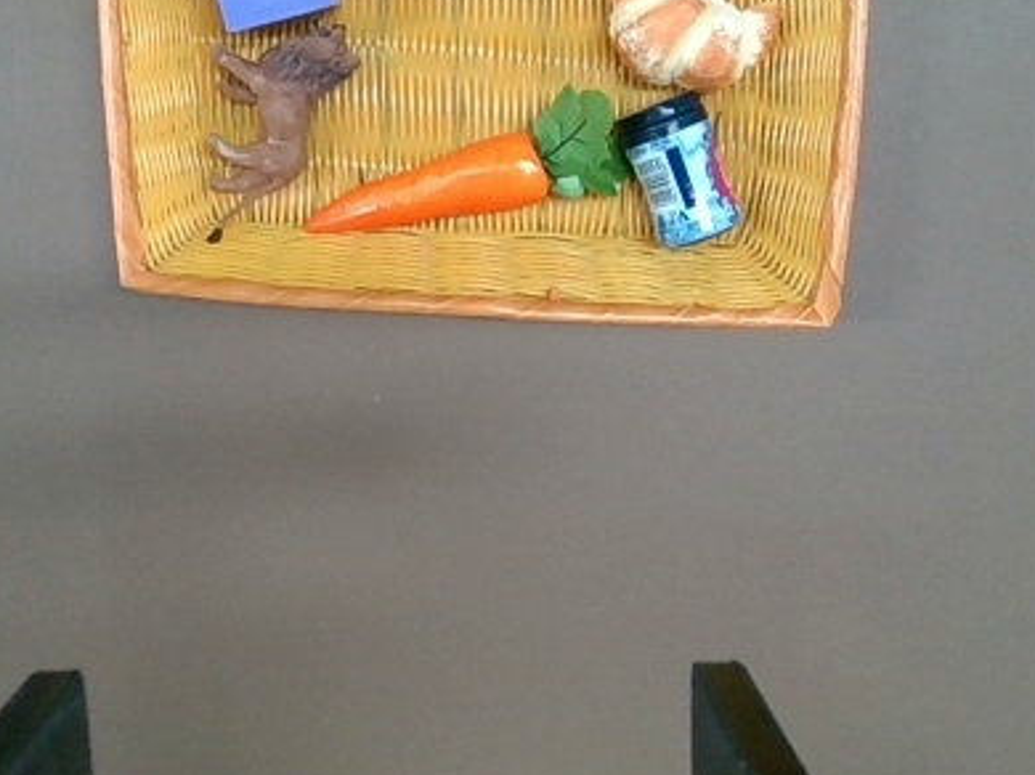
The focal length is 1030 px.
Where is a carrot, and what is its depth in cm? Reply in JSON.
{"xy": [494, 176], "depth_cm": 57.1}
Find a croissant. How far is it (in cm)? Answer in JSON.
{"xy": [678, 30], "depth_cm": 54.4}
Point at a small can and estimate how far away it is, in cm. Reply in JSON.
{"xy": [664, 141], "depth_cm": 55.5}
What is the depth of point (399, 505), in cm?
63.1
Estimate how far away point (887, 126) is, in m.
0.58
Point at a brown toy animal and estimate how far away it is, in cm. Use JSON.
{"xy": [306, 65], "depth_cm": 57.1}
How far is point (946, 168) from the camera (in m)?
0.59
